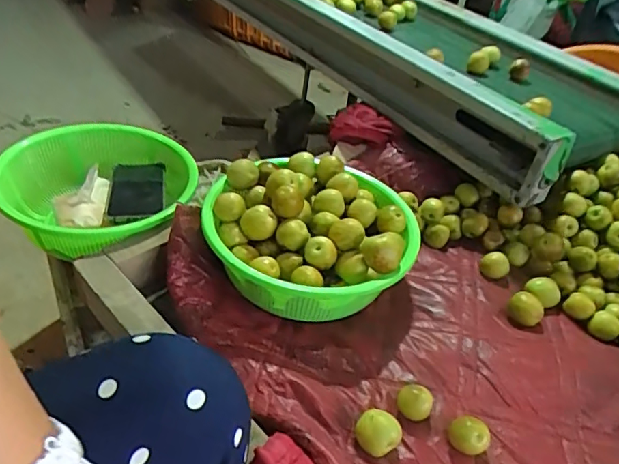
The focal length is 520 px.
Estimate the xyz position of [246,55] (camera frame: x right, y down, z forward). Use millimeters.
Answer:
(-250, -695, 2054)

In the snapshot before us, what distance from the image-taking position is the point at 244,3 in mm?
1214

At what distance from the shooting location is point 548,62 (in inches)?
34.99

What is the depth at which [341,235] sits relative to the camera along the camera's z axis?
0.610 metres

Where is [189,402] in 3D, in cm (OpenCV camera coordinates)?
(-8.2, 11.7, 35.7)

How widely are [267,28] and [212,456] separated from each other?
3.269ft

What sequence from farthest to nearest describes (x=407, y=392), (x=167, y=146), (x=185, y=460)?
(x=167, y=146)
(x=407, y=392)
(x=185, y=460)

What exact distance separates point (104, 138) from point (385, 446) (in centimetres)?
61.1

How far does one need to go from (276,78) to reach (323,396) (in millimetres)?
1483

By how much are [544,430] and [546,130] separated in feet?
1.188

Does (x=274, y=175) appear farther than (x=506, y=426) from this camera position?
Yes

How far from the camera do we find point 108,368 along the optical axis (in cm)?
36.6

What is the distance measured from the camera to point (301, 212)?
63.6cm

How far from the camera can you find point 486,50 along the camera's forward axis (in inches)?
36.11

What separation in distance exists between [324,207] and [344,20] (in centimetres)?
48.0

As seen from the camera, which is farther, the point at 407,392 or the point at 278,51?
the point at 278,51

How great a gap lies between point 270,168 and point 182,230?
0.146 metres

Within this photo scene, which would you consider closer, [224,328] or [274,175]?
[224,328]

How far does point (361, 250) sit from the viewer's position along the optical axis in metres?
0.603

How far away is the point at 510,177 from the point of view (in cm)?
77.8

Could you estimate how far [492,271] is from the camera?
0.720m

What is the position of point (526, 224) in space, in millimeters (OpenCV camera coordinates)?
(323, -12, 776)

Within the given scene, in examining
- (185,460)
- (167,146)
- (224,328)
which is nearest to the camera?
(185,460)
